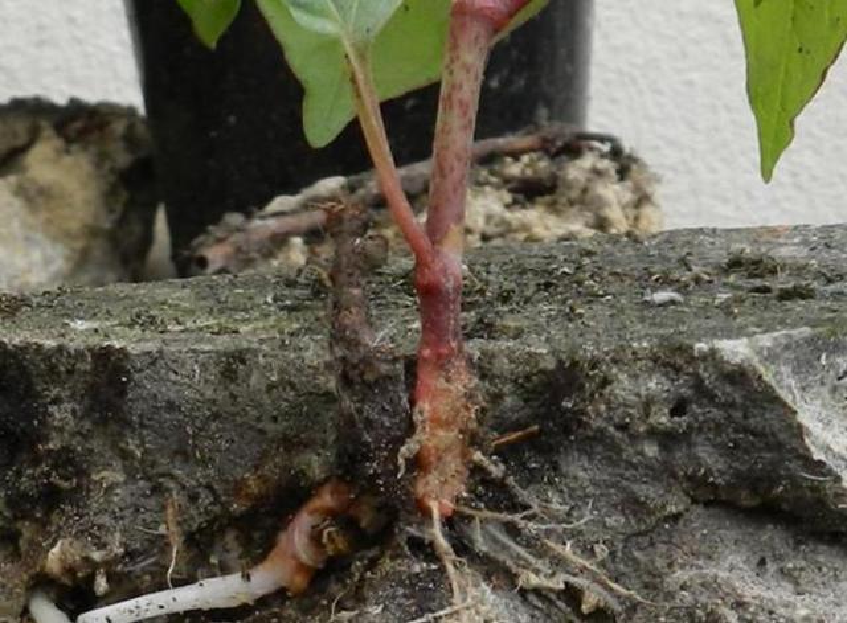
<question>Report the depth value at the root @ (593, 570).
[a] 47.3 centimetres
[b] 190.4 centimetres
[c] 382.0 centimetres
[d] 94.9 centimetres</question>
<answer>[a] 47.3 centimetres</answer>
